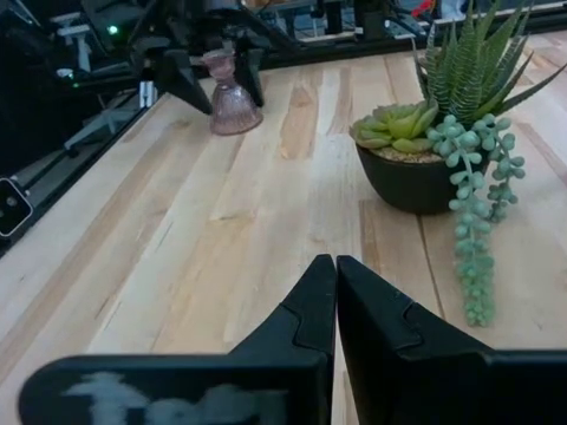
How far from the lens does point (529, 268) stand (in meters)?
0.23

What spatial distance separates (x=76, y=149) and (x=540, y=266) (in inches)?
107.82

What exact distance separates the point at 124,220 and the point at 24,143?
8.415ft

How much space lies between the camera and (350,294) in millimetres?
85

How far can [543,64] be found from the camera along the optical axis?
1.588 ft

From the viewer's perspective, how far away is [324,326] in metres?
0.07

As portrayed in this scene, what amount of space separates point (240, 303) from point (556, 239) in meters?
0.22

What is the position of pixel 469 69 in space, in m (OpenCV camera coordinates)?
(0.118, -0.091, 0.236)

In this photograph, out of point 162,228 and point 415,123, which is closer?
point 415,123

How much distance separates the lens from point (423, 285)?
241 millimetres

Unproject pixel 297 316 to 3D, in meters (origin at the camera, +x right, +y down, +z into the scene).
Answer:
(0.003, 0.019, 0.070)

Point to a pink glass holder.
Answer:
(232, 96)

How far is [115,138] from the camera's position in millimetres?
539

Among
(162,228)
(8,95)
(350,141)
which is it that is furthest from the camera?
(8,95)

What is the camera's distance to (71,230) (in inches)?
14.54

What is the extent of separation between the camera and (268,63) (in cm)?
66.9

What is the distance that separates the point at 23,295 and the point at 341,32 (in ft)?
2.02

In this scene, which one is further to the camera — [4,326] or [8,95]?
[8,95]
